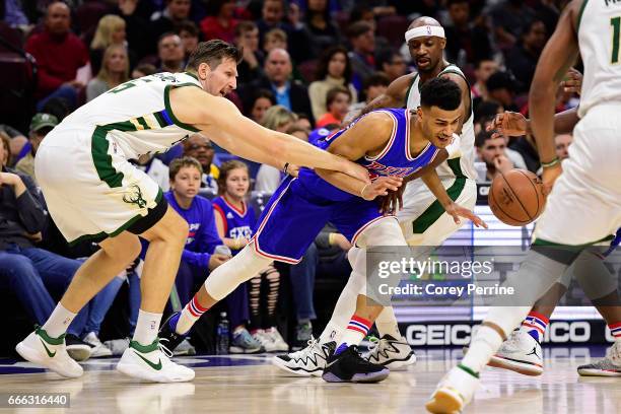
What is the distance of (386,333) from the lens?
42.2ft

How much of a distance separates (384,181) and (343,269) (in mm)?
6175

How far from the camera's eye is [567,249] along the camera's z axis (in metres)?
8.06

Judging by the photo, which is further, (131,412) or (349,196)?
(349,196)

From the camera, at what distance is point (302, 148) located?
10.3 meters

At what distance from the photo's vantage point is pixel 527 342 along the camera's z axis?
438 inches

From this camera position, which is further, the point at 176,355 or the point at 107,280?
the point at 176,355

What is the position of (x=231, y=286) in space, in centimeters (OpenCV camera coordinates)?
(-47, 47, 1205)

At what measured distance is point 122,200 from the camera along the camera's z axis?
35.6ft

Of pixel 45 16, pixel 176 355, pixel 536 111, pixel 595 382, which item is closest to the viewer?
pixel 536 111

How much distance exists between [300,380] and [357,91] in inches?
510

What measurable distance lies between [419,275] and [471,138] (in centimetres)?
284

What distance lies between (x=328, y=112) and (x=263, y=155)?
10.8 m

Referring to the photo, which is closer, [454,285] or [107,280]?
[107,280]

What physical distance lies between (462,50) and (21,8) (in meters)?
6.42

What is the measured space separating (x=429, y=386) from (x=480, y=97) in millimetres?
12756

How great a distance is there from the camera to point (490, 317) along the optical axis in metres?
8.16

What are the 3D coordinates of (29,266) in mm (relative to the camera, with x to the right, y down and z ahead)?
(-1966, 416, 14203)

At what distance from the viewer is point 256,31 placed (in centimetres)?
2312

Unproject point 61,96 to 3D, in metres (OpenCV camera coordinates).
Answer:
(-2.47, -1.09, 20.09)

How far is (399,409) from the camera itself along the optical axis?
8.84 metres

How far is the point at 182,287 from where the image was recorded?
603 inches

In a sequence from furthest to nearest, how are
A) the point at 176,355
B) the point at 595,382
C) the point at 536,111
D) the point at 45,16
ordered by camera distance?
the point at 45,16 → the point at 176,355 → the point at 595,382 → the point at 536,111
